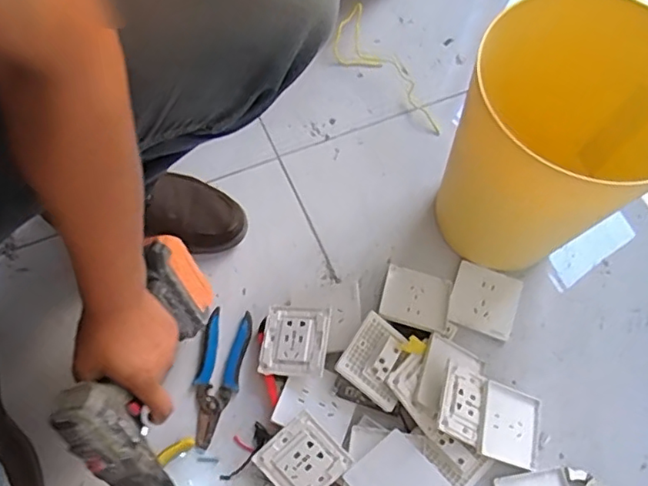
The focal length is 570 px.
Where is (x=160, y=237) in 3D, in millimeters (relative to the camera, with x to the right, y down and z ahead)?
(-177, -6, 603)

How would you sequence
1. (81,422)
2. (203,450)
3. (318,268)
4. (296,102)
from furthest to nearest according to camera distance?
1. (296,102)
2. (318,268)
3. (203,450)
4. (81,422)

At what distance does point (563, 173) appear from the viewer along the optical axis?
1.704ft

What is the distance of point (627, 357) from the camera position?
742 mm

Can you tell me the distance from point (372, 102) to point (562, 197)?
0.393m

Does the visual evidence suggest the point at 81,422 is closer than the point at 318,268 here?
Yes

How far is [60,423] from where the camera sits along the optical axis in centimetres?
45.5

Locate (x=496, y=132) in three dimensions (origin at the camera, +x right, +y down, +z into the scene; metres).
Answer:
(0.158, -0.101, 0.542)

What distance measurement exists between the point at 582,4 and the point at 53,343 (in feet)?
2.306

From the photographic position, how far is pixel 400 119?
2.843 feet

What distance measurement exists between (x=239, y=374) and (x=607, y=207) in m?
0.438

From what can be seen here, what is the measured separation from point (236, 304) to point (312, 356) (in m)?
0.130

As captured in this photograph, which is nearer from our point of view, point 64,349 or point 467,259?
point 64,349

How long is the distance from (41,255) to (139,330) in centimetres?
31.6

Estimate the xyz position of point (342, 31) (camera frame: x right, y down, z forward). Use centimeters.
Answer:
(2.8, -32.5, 90.1)

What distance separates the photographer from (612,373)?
28.81 inches

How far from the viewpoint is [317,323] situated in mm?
673

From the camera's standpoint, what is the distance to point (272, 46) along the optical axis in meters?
0.414

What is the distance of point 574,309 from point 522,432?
18.8cm

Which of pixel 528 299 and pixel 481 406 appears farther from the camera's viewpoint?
pixel 528 299

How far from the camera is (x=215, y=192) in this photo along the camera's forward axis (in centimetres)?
75.5

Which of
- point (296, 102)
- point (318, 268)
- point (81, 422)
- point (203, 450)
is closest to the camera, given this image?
point (81, 422)

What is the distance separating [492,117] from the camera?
1.768 ft
